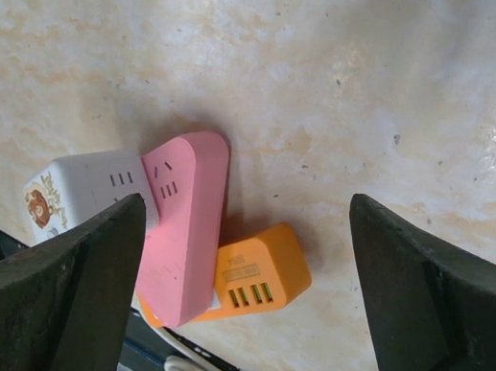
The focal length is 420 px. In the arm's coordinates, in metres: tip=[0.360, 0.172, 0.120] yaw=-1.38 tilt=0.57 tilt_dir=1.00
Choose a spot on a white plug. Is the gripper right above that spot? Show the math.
White plug: at (84, 181)
Where the gripper would land: (328, 102)
Offset right in the image: about -0.121 m
Offset up in the image: about -0.045 m
Image right, in the arm's axes = (cos(yaw), sin(yaw)) = (cos(-1.38), sin(-1.38)) = (0.190, -0.982)
Image up, in the arm's axes = (-sin(yaw), cos(yaw)) = (0.982, 0.190)
Move = offset right * image right + offset up * image up = -0.121 * (0.190, -0.982) + (-0.045) * (0.982, 0.190) = (-0.067, 0.110) m
New position = tip + move = (0.360, 0.172) + (-0.067, 0.110) = (0.293, 0.282) m
Distance to move = sqrt((-0.067)^2 + 0.110^2) = 0.129 m
Lined up (within 0.02 m)? 0.129 >= 0.02, so no
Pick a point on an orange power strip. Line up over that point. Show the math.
Orange power strip: at (263, 279)
Where the gripper would land: (328, 102)
Offset right in the image: about -0.023 m
Offset up in the image: about -0.116 m
Image right, in the arm's axes = (cos(yaw), sin(yaw)) = (cos(-1.38), sin(-1.38)) = (0.190, -0.982)
Image up, in the arm's axes = (-sin(yaw), cos(yaw)) = (0.982, 0.190)
Move = offset right * image right + offset up * image up = -0.023 * (0.190, -0.982) + (-0.116) * (0.982, 0.190) = (-0.118, 0.001) m
New position = tip + move = (0.360, 0.172) + (-0.118, 0.001) = (0.242, 0.173) m
Distance to move = sqrt((-0.118)^2 + 0.001^2) = 0.118 m
Already lined up (within 0.02 m)? 0.118 >= 0.02, so no
